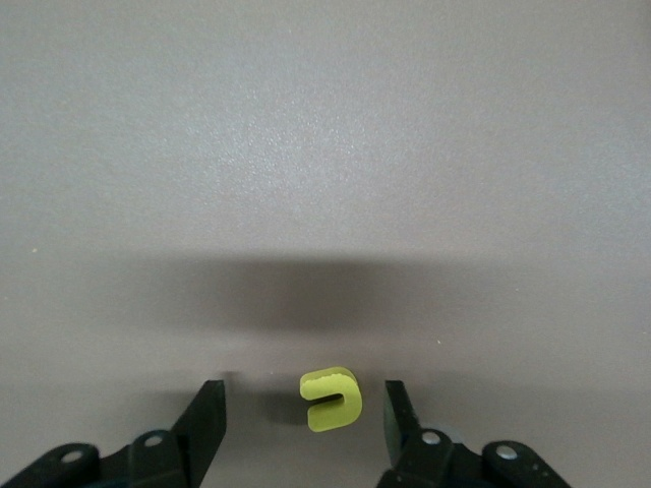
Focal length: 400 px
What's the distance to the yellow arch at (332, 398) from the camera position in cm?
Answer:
16.8 centimeters
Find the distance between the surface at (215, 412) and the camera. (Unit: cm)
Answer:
14.4 centimeters
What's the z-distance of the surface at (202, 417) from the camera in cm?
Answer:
13.2 centimeters
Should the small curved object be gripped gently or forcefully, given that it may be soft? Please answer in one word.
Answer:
Gently
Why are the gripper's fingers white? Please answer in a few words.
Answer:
They are black, not white.
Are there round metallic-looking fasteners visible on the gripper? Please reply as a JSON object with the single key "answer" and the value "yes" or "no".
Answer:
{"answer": "yes"}
